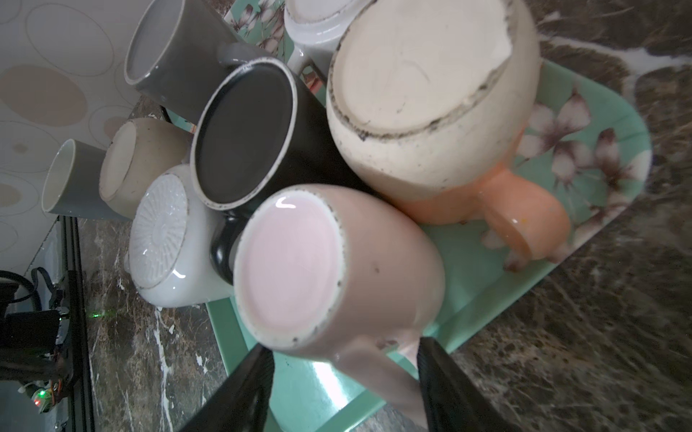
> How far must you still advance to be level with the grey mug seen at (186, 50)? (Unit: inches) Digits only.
4.7
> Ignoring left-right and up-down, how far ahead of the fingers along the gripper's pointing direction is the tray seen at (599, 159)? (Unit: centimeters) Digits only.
6.6
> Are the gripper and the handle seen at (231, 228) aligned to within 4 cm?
no
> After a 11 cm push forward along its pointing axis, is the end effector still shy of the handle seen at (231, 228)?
no
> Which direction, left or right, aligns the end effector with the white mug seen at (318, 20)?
left
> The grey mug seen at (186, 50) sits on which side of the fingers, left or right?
left
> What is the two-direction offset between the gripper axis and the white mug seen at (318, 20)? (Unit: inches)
0.5 left and 4.6 up
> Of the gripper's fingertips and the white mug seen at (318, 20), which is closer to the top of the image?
the white mug seen at (318, 20)
